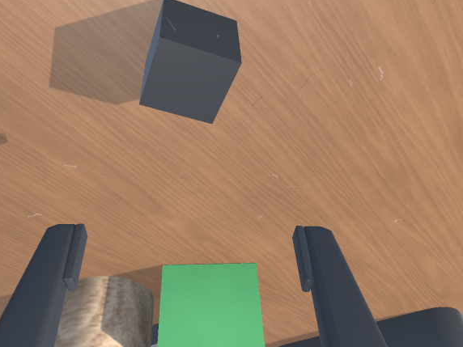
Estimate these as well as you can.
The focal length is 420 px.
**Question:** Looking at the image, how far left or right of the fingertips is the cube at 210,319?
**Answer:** 8 millimeters to the right

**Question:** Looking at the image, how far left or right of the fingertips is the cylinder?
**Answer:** 57 millimeters to the left

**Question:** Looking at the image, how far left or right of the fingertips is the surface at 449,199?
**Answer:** 134 millimeters to the right

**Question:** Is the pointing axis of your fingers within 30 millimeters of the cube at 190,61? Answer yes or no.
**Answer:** Yes

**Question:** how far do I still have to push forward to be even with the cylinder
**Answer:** Approx. 45 millimeters

